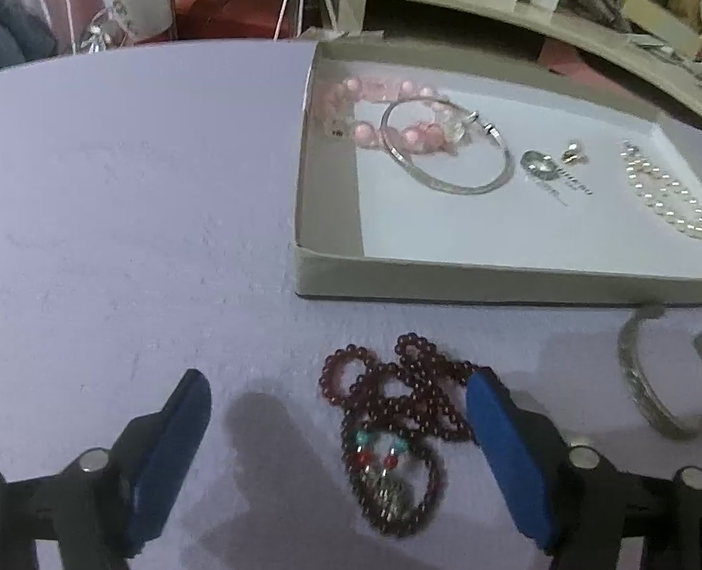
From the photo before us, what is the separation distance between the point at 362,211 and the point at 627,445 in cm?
15.2

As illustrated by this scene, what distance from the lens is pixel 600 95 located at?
26.9 cm

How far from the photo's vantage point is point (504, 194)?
20.4 cm

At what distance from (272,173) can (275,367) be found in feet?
0.335

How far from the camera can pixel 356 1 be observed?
1.658ft

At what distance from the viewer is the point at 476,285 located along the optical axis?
149 mm

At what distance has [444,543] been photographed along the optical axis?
108 millimetres

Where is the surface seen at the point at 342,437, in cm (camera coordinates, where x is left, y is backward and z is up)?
(0.3, -12.6, -4.8)

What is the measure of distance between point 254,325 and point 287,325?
0.012 m

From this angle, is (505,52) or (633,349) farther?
(505,52)

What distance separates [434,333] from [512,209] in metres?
0.087

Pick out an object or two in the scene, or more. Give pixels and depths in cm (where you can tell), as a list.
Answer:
- ring [537,164]
- silver cuff [674,385]: 14.5 cm
- pink bead bracelet [377,112]
- shallow grey tray [520,291]: 15.2 cm
- thin silver bangle [445,153]
- dark red bead necklace [397,426]

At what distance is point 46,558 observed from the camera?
8.6 cm

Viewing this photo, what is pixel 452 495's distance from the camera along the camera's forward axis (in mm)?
118

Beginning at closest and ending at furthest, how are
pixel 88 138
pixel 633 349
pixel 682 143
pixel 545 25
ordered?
pixel 633 349 → pixel 88 138 → pixel 682 143 → pixel 545 25

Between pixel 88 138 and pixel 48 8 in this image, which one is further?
pixel 48 8

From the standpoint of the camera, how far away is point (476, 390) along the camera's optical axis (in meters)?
0.108

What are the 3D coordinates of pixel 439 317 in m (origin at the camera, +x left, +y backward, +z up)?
(-0.034, -0.157, -0.012)
